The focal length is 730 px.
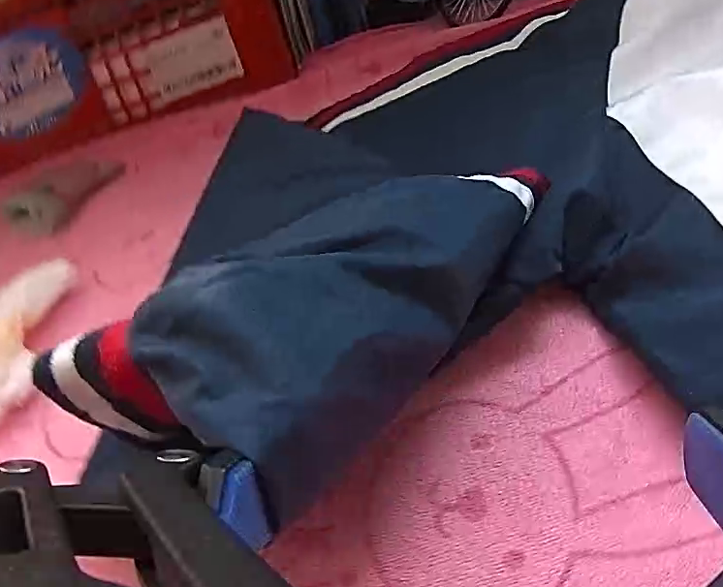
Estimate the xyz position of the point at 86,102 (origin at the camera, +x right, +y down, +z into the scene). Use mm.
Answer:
(-186, -121, 445)

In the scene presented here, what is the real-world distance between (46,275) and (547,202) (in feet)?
0.777

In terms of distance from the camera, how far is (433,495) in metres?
0.198

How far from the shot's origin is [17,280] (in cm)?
33.2

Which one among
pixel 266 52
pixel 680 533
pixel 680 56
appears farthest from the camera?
pixel 266 52

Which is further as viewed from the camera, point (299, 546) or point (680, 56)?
point (680, 56)

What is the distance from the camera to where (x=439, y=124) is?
0.333 metres

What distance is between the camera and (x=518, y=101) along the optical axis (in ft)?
1.045

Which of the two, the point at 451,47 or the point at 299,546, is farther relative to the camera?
the point at 451,47

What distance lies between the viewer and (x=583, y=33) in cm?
33.2

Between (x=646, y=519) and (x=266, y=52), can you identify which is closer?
(x=646, y=519)

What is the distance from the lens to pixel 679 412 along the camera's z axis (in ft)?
0.629

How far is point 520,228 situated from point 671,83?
133 millimetres

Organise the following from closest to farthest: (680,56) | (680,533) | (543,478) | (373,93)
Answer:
(680,533)
(543,478)
(680,56)
(373,93)

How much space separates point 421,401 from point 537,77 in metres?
0.181

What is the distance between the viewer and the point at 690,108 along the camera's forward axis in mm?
278

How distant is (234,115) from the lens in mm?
420

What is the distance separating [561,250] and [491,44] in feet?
0.633

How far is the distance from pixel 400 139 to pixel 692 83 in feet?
0.452

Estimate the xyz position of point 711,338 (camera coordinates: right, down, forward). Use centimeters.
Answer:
(9.4, 1.3, 18.0)

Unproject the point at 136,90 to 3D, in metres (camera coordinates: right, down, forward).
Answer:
(-0.150, -0.127, 0.443)

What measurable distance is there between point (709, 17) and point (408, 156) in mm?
182

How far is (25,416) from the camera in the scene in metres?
0.273
